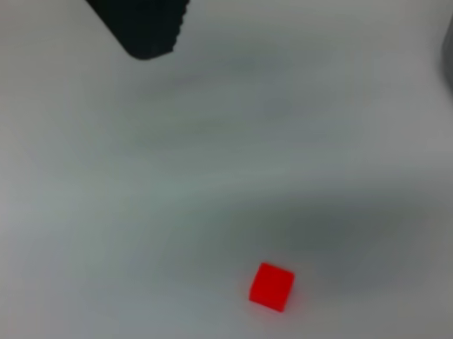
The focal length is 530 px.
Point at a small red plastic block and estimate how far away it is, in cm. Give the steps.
Location: (270, 290)
Edge pixels: (265, 305), (278, 267)
Size in the image = sqrt((278 - 265)^2 + (305 - 267)^2) = 40 px
Real size: about 1.7 cm
Depth = focal length * real size / size in the image = 530 * 1.7 / 40 = 22.5 cm
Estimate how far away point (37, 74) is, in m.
0.326
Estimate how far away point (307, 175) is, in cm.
26.9
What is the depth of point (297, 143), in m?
0.282
